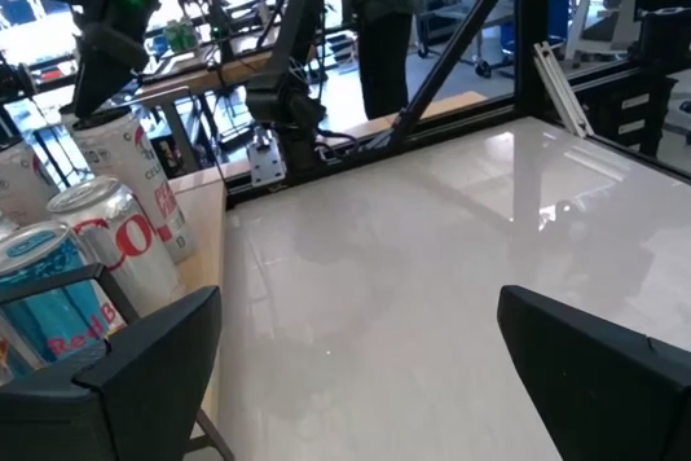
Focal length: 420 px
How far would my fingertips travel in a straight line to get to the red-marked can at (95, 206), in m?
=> 0.265 meters
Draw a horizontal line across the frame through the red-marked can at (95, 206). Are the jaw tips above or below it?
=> Below
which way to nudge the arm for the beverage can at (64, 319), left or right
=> Left
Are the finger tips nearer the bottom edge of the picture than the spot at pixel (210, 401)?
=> No
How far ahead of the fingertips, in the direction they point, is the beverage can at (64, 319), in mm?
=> 102 millimeters
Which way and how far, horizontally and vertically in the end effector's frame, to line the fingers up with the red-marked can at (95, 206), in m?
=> 0.177 meters left; 0.031 meters down
